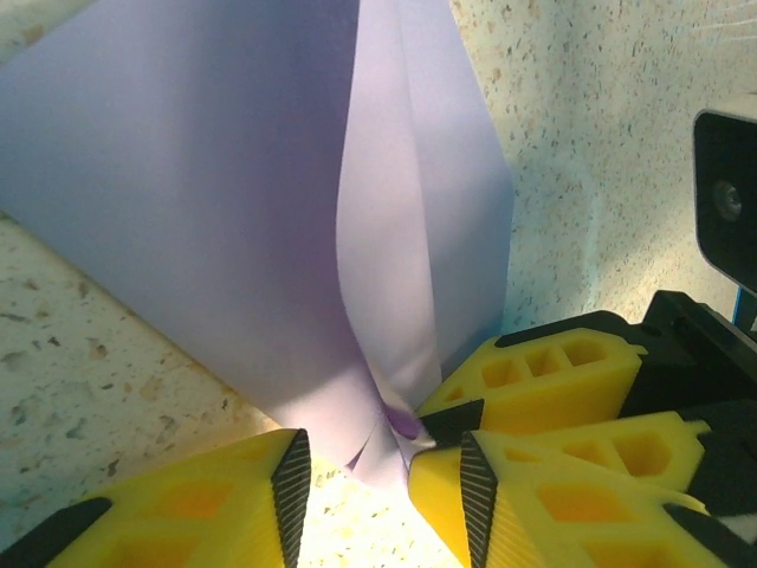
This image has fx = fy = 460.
Prompt: How much space is there between your fingertips and the paper near (x=277, y=176) (mm)? No need to be exact. Answer in JSON.
Response: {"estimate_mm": 59}

